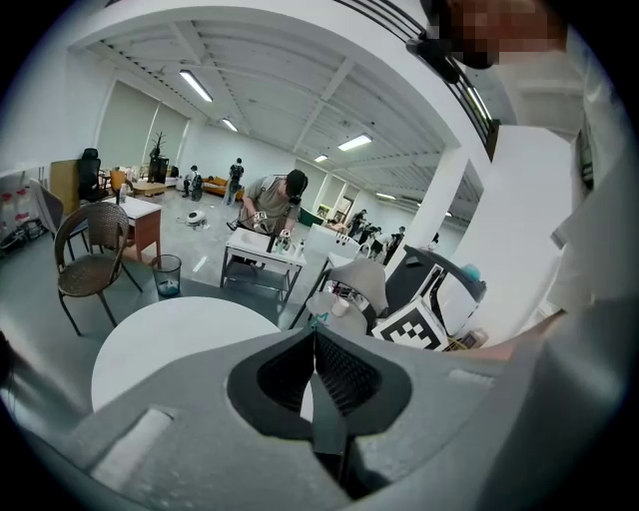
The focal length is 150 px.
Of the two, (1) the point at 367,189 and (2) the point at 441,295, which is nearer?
(2) the point at 441,295

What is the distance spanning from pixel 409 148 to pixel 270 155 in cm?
427.2

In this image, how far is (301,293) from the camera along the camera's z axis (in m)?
2.084

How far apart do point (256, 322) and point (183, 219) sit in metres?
3.459

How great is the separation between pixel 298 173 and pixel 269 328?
1.121m

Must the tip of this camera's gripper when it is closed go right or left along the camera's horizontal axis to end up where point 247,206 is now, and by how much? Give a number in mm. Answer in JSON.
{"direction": "left", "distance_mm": 674}

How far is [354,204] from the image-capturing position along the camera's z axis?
463.6 centimetres

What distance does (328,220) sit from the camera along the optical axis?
4867 millimetres

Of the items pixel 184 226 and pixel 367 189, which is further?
pixel 367 189

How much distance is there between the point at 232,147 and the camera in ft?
13.527

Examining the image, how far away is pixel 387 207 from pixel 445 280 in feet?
14.893

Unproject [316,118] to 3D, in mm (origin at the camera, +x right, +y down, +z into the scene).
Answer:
(1, -2797, 2504)

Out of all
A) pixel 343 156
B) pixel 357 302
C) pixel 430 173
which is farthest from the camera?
pixel 343 156

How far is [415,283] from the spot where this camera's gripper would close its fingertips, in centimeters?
117.6

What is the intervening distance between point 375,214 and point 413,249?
13.394 ft

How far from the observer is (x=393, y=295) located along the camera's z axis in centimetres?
115.7

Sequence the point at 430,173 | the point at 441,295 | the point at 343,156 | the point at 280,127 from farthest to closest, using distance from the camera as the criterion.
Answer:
the point at 343,156, the point at 280,127, the point at 430,173, the point at 441,295

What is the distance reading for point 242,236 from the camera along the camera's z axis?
1330 millimetres

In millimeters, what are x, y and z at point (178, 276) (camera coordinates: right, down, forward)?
(-1102, 192, 952)

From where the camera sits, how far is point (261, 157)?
14.693ft

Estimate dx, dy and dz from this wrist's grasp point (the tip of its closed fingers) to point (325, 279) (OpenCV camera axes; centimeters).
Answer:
(6.7, 14.9, 100.8)

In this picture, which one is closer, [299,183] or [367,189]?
[299,183]

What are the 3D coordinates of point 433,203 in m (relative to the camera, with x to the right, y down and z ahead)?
(1.352, -0.575, 1.426)

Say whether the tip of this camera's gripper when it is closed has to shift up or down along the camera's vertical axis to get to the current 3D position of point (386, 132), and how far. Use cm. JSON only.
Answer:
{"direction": "up", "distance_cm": 214.7}

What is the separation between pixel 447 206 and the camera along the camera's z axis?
1381mm

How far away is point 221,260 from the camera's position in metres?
2.054

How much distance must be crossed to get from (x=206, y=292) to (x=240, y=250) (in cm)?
54.3
